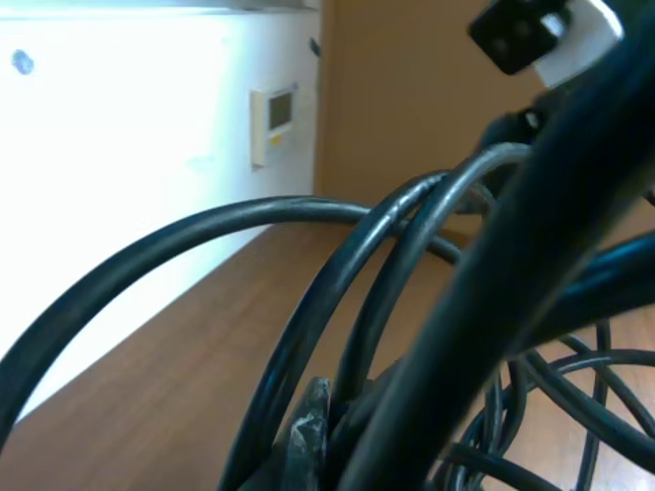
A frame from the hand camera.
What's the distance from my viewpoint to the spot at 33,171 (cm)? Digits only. 41.0
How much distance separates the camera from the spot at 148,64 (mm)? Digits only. 495
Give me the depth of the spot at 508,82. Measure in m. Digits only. 0.737
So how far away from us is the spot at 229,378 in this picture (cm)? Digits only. 52.9
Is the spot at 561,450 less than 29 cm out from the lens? no
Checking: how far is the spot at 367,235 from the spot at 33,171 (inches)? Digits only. 16.3
